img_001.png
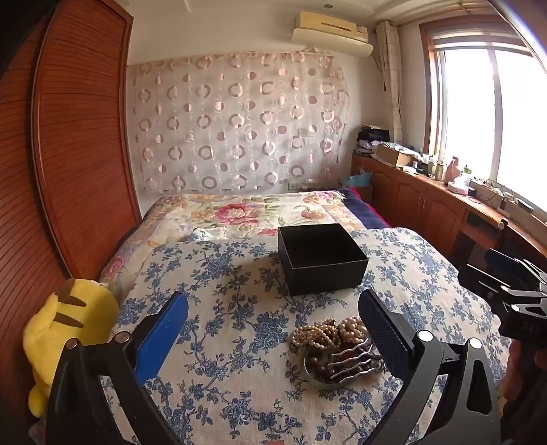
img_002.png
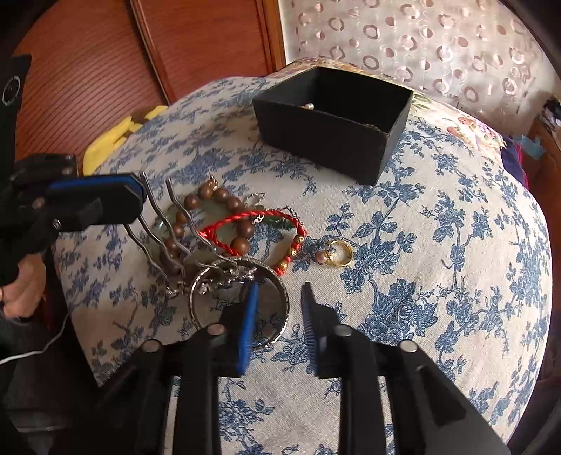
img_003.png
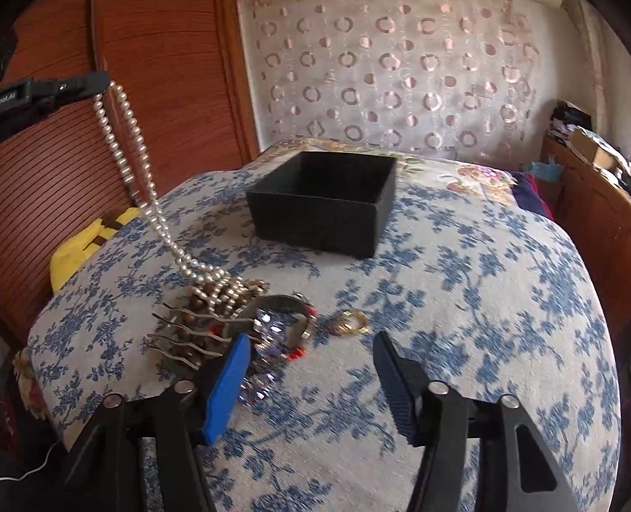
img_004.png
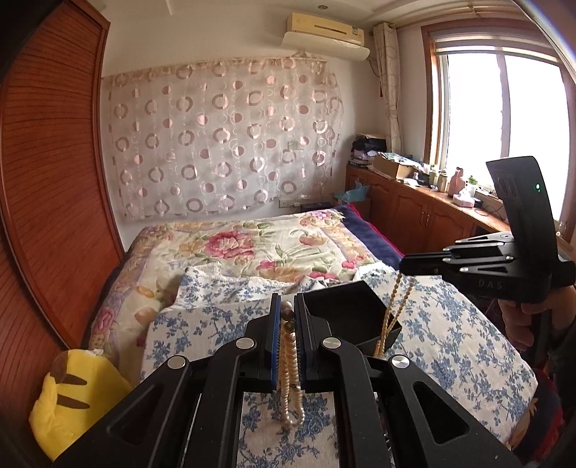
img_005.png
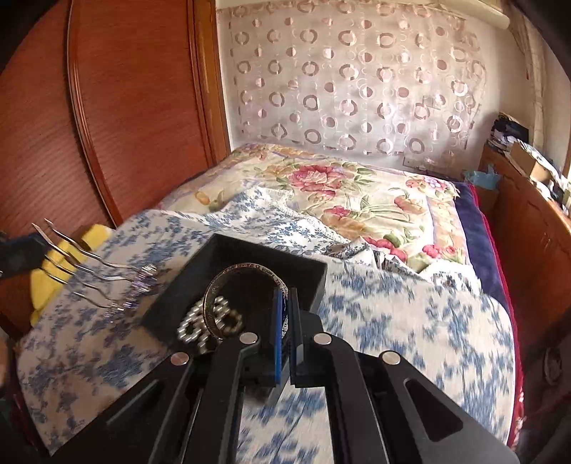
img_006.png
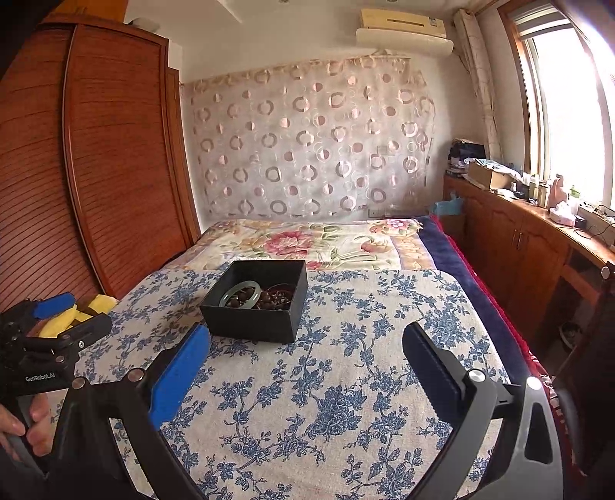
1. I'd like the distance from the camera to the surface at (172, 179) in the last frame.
Looking through the camera, the surface at (172, 179) in the last frame is about 1.21 meters away.
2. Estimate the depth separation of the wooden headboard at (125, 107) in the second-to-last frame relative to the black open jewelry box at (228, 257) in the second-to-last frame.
Relative to the black open jewelry box at (228, 257) in the second-to-last frame, the wooden headboard at (125, 107) in the second-to-last frame is further back by 0.37 meters.
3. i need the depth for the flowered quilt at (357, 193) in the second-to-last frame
The depth of the flowered quilt at (357, 193) in the second-to-last frame is 0.94 meters.
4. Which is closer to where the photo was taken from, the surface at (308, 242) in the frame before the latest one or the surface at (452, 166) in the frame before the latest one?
Comparing the surface at (308, 242) in the frame before the latest one and the surface at (452, 166) in the frame before the latest one, the smaller distance from the camera belongs to the surface at (308, 242) in the frame before the latest one.
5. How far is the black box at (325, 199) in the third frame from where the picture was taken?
The estimated depth of the black box at (325, 199) in the third frame from the camera is 0.21 meters.
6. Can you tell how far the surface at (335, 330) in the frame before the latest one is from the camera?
Relative to the camera, the surface at (335, 330) in the frame before the latest one sits at a depth of 0.20 meters.
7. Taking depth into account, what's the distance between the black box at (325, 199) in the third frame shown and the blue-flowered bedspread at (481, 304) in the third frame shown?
The vector from the black box at (325, 199) in the third frame shown to the blue-flowered bedspread at (481, 304) in the third frame shown has a length of 0.16 meters.
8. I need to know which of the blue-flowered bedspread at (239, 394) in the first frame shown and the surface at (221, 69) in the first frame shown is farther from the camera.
Between the blue-flowered bedspread at (239, 394) in the first frame shown and the surface at (221, 69) in the first frame shown, the one lying at greater depth is the surface at (221, 69) in the first frame shown.
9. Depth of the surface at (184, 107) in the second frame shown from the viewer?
From where the picture was taken, the surface at (184, 107) in the second frame shown is about 0.32 meters away.
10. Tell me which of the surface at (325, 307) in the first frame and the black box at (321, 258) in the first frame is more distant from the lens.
Ranking the surface at (325, 307) in the first frame and the black box at (321, 258) in the first frame by depth, the farther comes out as the black box at (321, 258) in the first frame.
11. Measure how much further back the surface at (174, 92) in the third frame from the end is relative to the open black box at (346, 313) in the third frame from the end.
Relative to the open black box at (346, 313) in the third frame from the end, the surface at (174, 92) in the third frame from the end is further back by 1.02 meters.
